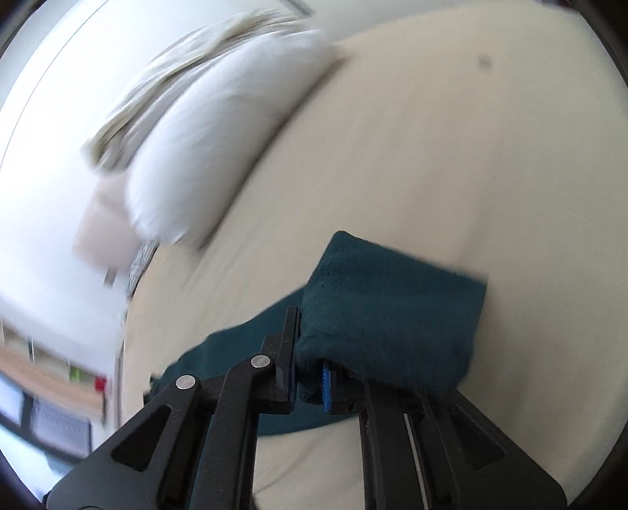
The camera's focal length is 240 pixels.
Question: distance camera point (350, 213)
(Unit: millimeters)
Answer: Around 227 mm

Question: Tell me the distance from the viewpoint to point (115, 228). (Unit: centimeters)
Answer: Around 128.2 cm

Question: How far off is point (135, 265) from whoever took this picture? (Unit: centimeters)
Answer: Around 122.0 cm

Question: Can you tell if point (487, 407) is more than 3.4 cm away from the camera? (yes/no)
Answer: Yes

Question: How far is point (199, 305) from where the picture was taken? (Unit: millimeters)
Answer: Around 389 mm

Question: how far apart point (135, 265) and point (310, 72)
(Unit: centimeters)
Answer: Around 144.0 cm

